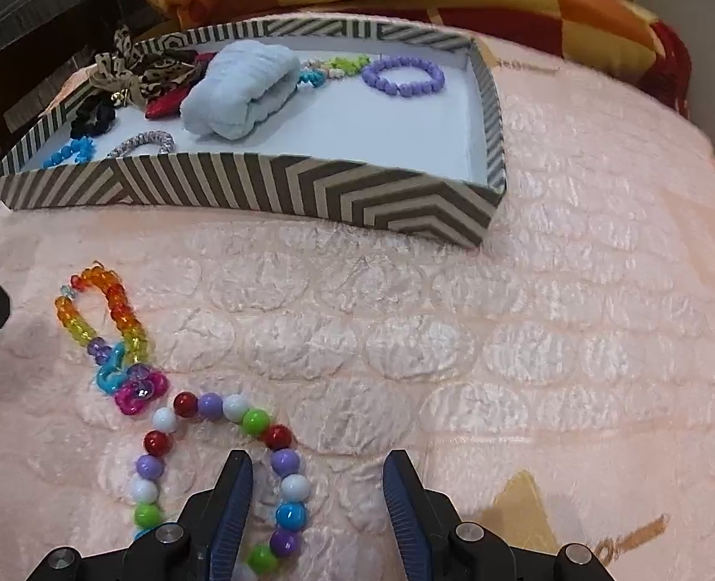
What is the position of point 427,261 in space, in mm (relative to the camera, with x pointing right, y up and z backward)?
(30, 13, -160)

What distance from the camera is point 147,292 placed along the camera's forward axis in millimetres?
148

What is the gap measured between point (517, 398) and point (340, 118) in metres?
0.188

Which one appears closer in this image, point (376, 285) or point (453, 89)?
point (376, 285)

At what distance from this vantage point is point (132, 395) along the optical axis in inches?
4.63

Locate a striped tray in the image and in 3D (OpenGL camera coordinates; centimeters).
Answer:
(247, 184), at (-4.6, 4.8, -15.5)

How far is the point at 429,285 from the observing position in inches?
6.04

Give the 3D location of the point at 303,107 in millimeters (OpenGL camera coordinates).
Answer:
(-32, 125, -229)

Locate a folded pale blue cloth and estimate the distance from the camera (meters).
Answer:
(242, 90), 0.185 meters

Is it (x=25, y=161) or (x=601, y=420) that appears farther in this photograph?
(x=25, y=161)

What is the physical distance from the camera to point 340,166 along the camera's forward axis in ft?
0.458

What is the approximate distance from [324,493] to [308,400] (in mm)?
33

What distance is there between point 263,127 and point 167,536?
8.67 inches

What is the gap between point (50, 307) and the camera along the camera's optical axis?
0.474 ft

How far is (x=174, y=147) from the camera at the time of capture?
0.670ft

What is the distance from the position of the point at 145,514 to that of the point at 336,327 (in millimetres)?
98

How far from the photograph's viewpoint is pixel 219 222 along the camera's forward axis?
0.170m

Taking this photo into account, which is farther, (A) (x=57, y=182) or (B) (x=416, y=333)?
(A) (x=57, y=182)

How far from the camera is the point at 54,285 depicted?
0.498ft
